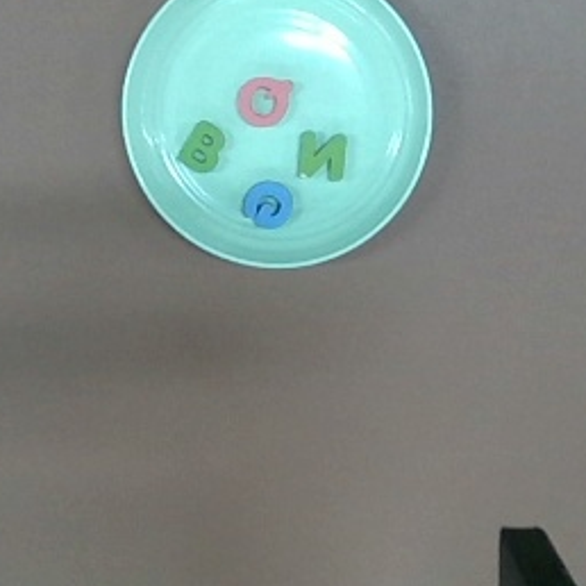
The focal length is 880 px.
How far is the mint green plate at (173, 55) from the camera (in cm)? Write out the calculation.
Actual size ≈ 19.9 cm
Edges: (121, 113), (432, 113)
Size in pixels = 432 - 121 = 311 px
Distance = focal length × actual size / size in pixels = 880 × 19.9 / 311 = 56.3 cm
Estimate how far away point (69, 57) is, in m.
0.583
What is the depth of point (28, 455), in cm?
63.8
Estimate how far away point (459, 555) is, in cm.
64.0
